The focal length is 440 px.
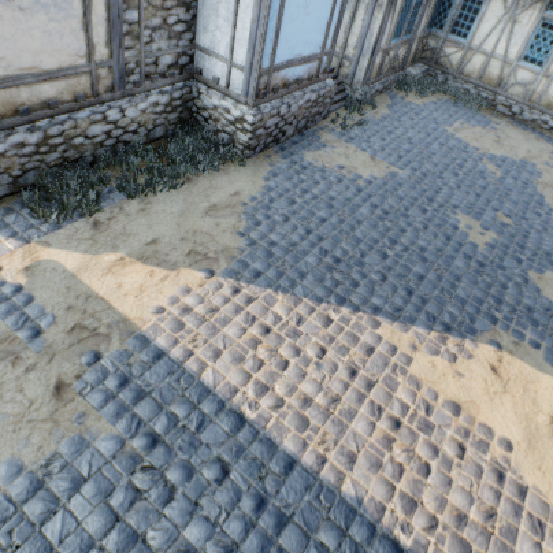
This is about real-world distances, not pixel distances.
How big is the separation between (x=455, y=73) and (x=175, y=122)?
34.5 feet

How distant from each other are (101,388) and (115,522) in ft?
4.59

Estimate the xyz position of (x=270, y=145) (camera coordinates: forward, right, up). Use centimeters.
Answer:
(947, -13, 291)

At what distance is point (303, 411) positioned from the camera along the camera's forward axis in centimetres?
532

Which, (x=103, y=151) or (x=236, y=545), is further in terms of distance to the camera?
(x=103, y=151)

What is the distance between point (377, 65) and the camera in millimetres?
12106

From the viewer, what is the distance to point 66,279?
601 centimetres

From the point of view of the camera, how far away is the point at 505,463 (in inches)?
210

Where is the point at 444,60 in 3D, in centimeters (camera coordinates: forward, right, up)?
(1445, 576, 744)

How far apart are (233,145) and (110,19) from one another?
318 centimetres

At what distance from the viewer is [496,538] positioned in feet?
15.5

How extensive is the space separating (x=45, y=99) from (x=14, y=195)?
1.60m

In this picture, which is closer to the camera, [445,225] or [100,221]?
[100,221]

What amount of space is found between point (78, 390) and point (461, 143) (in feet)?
36.2

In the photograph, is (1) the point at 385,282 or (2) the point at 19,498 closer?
(2) the point at 19,498

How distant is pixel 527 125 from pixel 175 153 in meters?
11.7

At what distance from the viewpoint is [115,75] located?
743cm

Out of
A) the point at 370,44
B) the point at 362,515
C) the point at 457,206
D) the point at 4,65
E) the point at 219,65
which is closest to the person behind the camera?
the point at 362,515

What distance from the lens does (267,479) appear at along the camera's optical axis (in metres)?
4.71

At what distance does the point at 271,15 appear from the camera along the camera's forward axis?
750 centimetres

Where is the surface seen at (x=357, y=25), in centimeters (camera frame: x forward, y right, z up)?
(1108, 216, 666)

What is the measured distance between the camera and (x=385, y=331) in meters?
6.42

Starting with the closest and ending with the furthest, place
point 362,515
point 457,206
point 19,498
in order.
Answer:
point 19,498, point 362,515, point 457,206
